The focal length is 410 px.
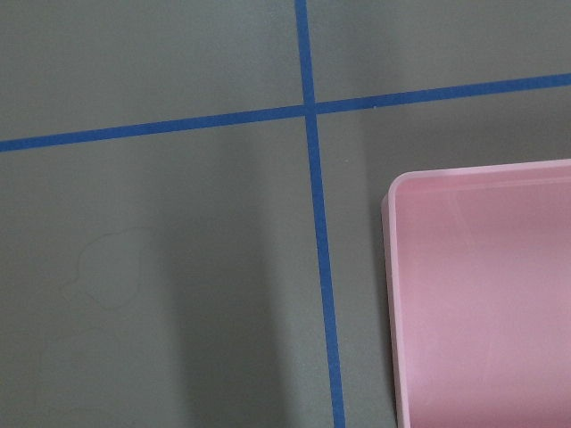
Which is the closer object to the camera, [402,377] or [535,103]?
[402,377]

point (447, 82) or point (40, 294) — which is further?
point (40, 294)

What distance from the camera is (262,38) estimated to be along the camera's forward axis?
36.8 cm

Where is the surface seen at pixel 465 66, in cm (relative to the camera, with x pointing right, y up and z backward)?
(15.3, 12.5, -35.3)

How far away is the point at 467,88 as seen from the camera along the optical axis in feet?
1.159

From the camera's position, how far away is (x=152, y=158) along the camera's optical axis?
0.378m

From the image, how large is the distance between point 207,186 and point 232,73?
0.104 meters

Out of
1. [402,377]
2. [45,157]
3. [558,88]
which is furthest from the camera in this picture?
[45,157]

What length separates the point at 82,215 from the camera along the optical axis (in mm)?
385

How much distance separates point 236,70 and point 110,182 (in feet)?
0.509

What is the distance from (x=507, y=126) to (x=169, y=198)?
302mm

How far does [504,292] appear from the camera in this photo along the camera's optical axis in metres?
0.350

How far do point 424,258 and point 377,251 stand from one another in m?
0.039

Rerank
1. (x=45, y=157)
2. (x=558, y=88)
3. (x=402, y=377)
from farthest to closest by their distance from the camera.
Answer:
(x=45, y=157), (x=558, y=88), (x=402, y=377)

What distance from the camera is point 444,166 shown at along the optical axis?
0.356m

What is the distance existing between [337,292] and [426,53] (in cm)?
22.1

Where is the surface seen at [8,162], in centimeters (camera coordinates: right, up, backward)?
(-26.4, 4.7, -39.0)

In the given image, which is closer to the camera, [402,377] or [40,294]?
[402,377]

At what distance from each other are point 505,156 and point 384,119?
106mm

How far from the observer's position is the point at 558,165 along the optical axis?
254mm

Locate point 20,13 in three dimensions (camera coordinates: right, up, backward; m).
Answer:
(-0.250, 0.188, -0.386)

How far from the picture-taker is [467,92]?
0.353 metres

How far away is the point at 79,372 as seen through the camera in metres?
0.387
